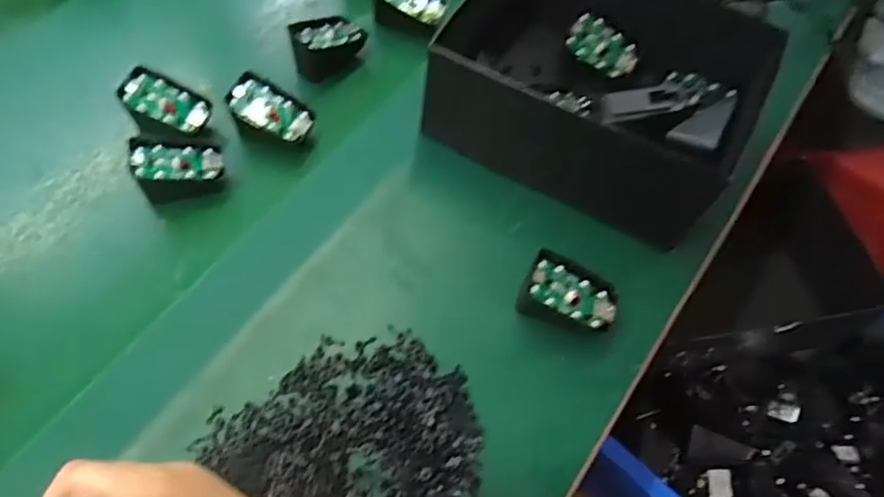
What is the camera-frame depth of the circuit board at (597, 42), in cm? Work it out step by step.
Edge pixels: (571, 25), (633, 72)
Actual span across the view ≈ 6.9 cm
Apparent span = √((633 - 571)² + (72 - 25)²) = 78 px
Focal length ≈ 610 px
Depth = focal length × actual span / apparent span = 610 × 6.9 / 78 = 54.0 cm
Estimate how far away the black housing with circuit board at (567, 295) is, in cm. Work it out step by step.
Edge pixels: (522, 284), (617, 318)
Actual span across the view ≈ 7.4 cm
Apparent span = √((617 - 522)² + (318 - 284)²) = 101 px
Depth = focal length × actual span / apparent span = 610 × 7.4 / 101 = 44.7 cm
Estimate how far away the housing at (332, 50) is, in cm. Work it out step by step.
Edge pixels: (289, 38), (367, 38)
Actual span across the view ≈ 7.1 cm
Apparent span = 367 - 289 = 78 px
Depth = focal length × actual span / apparent span = 610 × 7.1 / 78 = 55.5 cm
